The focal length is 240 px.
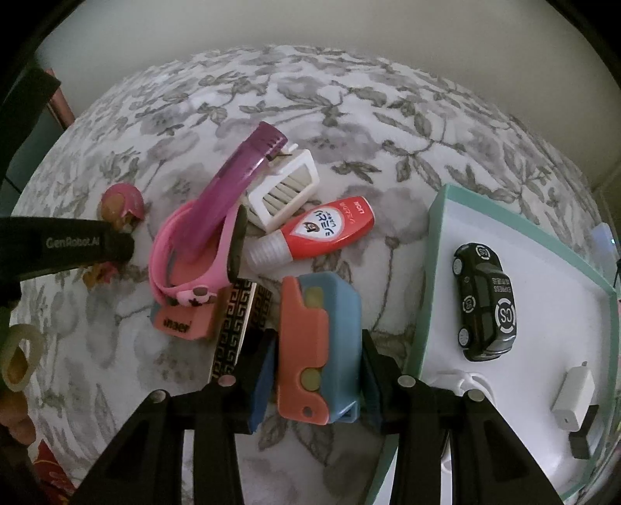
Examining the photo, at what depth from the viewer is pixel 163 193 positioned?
6.34 inches

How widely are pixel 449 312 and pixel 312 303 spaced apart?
84 millimetres

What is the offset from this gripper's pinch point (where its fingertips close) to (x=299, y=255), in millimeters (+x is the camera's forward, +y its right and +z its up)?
(0, -9, 46)

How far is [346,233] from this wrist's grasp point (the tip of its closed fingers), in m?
0.061

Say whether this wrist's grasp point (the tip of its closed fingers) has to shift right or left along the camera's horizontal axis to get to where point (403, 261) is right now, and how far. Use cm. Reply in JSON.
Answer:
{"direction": "right", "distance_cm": 5.3}

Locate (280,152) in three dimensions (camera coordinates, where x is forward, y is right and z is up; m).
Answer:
(0.117, -0.019, 0.066)

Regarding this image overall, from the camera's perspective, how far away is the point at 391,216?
0.152 metres

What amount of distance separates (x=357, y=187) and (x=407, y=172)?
4.7 centimetres

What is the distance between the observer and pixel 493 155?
0.597 feet

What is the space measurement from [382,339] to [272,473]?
10.0 cm

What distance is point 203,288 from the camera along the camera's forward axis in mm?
99

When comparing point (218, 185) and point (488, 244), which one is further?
point (488, 244)

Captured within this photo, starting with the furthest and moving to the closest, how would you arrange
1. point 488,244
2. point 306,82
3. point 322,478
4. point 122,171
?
point 306,82 → point 122,171 → point 488,244 → point 322,478

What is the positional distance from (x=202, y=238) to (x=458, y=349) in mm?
154

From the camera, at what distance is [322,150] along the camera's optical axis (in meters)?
0.173

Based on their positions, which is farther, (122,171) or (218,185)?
(122,171)

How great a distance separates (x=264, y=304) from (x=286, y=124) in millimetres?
165

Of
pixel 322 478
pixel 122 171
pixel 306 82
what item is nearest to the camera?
pixel 322 478

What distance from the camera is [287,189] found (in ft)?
0.442

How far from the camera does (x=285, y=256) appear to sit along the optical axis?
12.8 centimetres

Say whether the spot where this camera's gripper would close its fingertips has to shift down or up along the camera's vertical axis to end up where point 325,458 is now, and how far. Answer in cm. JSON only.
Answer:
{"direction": "down", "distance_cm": 6.3}

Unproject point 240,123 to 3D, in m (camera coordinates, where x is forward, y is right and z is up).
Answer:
(0.190, -0.072, 0.145)

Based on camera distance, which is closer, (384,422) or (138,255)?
(384,422)

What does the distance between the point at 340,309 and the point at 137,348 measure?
0.132 meters

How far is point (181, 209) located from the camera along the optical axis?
115 mm

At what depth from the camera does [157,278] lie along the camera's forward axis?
3.93 inches

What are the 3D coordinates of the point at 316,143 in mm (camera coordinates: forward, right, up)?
(176, 2, 107)
